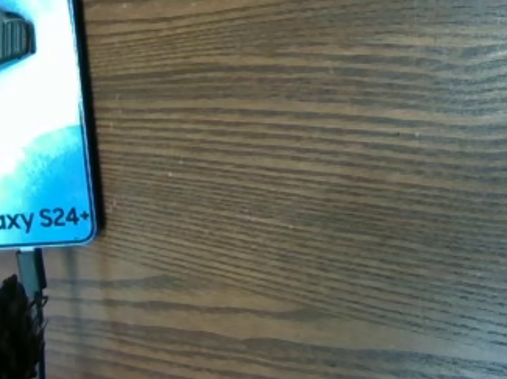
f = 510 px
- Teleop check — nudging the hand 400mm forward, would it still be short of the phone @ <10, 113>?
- no
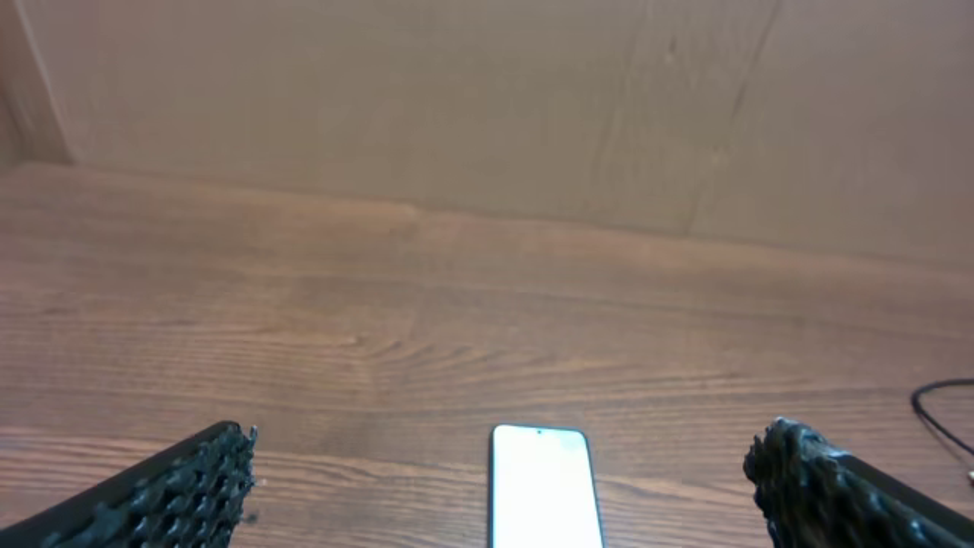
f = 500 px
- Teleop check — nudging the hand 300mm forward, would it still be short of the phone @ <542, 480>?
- no
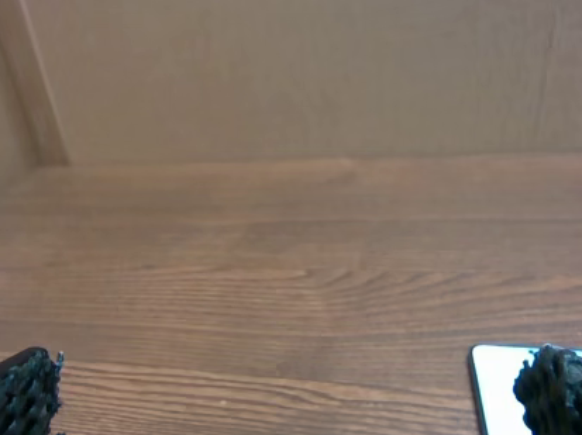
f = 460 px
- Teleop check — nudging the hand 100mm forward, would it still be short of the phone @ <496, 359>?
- yes
